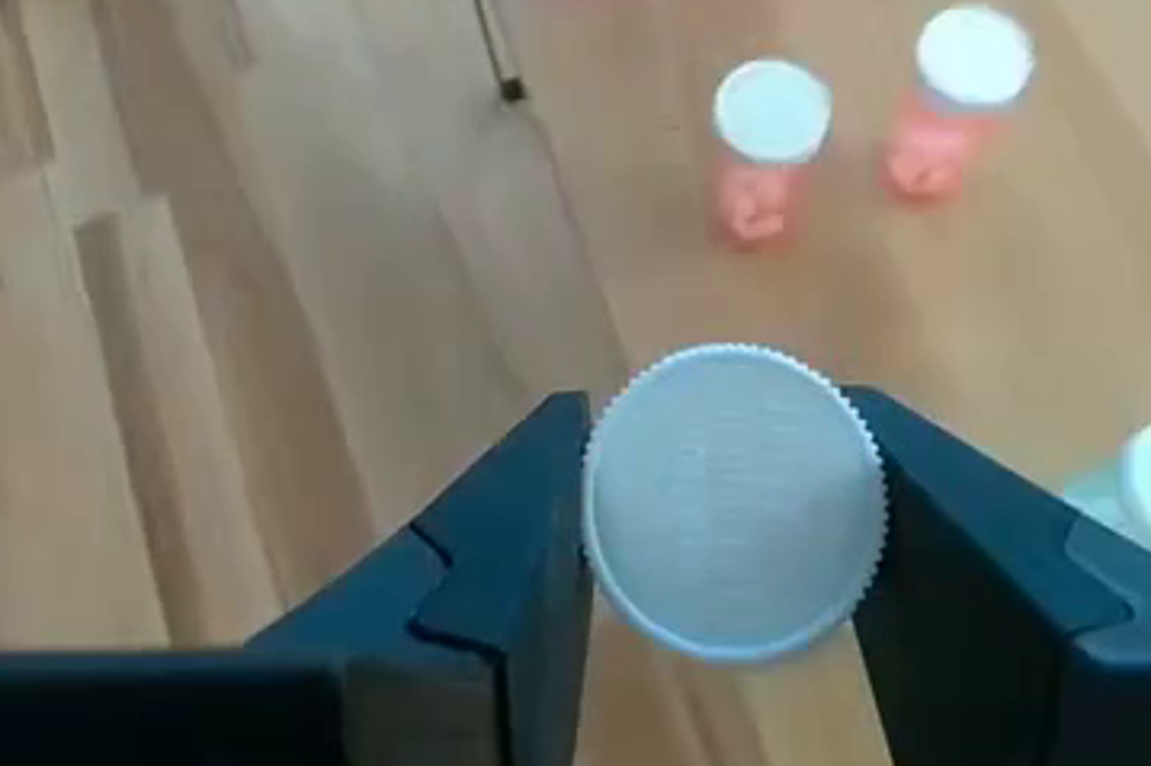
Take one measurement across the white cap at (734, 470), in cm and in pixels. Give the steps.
Actual size ≈ 2.6 cm
Opposite edges: (734, 344), (734, 661)
Apparent size = 661 - 344 = 317 px
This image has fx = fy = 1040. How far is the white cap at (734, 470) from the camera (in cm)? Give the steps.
Depth = focal length * actual size / apparent size = 1040 * 2.6 / 317 = 8.5 cm
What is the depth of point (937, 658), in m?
0.077
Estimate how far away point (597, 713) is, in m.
0.382
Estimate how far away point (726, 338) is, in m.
0.283
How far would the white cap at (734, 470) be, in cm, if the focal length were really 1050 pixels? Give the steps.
Depth = focal length * actual size / apparent size = 1050 * 2.6 / 317 = 8.6 cm
